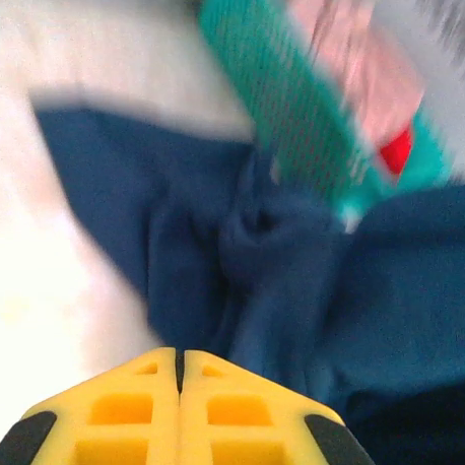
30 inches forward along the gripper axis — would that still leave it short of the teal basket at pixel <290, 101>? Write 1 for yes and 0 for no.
0
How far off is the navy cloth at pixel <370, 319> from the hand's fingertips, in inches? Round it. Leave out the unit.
6
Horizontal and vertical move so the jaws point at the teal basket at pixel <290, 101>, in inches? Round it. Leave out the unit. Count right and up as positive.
(4, 0)
